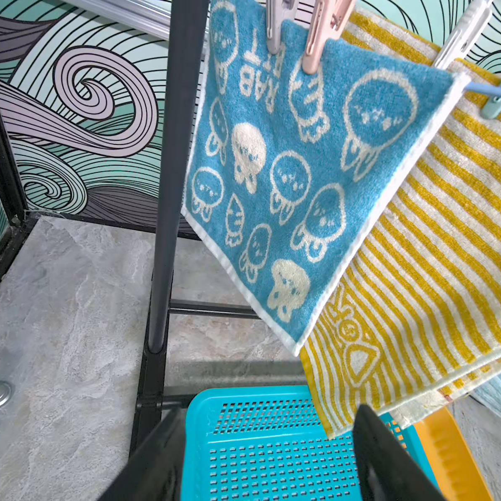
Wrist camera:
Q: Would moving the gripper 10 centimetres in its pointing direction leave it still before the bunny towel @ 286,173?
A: Yes.
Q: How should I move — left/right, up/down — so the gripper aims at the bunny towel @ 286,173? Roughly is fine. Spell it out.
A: Two centimetres to the right, then three centimetres up.
